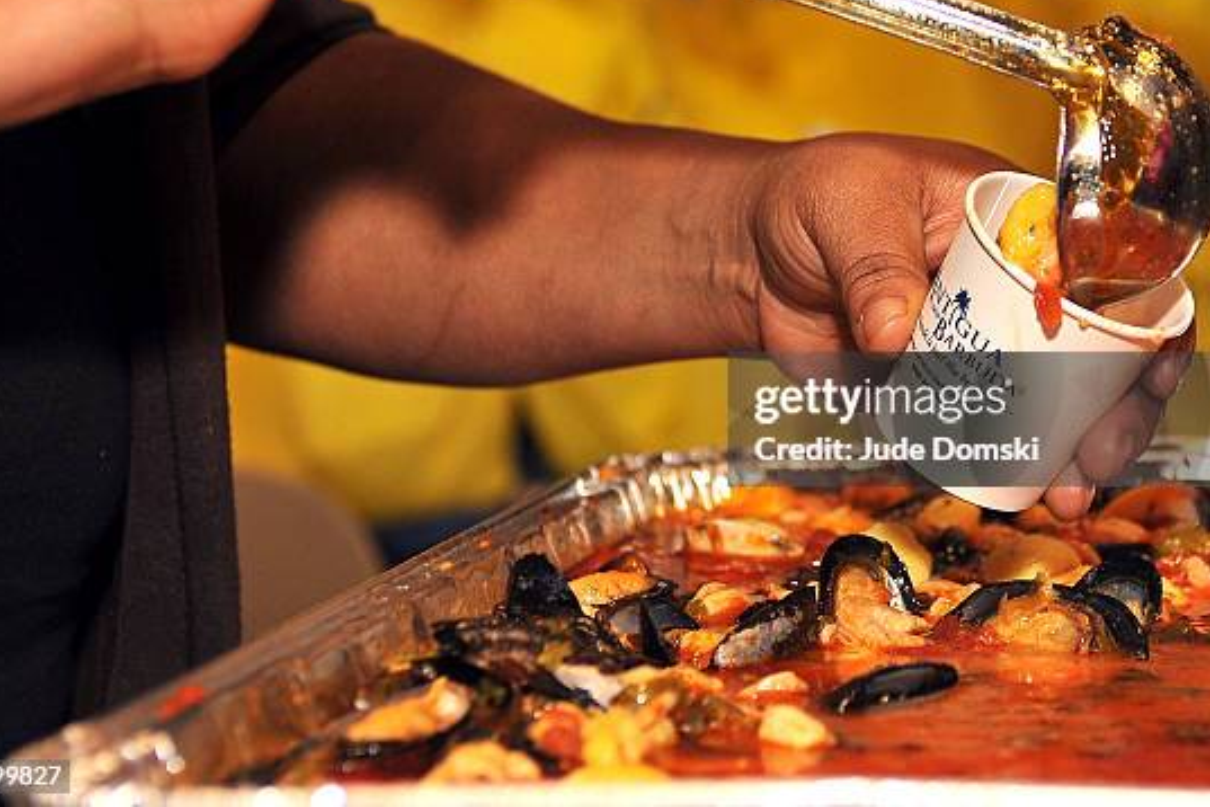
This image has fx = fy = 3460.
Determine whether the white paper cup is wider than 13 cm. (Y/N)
N
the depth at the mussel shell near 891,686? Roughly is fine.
about 82 cm
